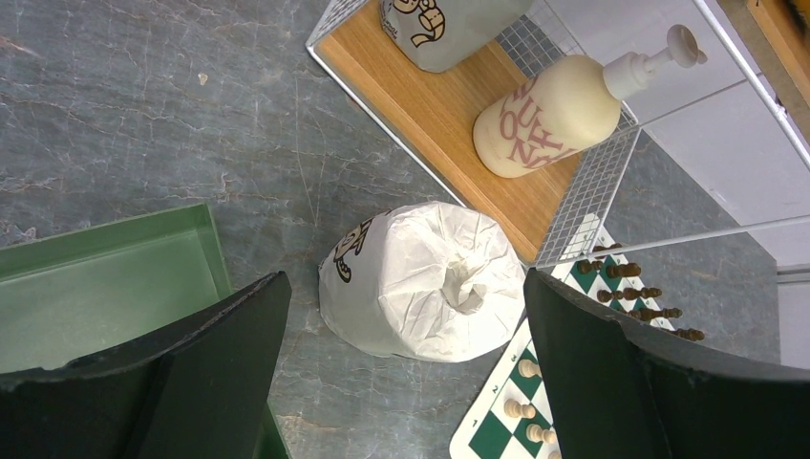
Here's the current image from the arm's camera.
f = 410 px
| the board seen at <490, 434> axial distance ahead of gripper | 0.013 meters |
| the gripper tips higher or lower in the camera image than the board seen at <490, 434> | higher |
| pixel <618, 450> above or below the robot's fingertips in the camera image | below |
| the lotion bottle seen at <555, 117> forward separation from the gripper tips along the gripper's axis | 0.198 meters |
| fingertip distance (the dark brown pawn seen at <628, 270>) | 0.423 meters |
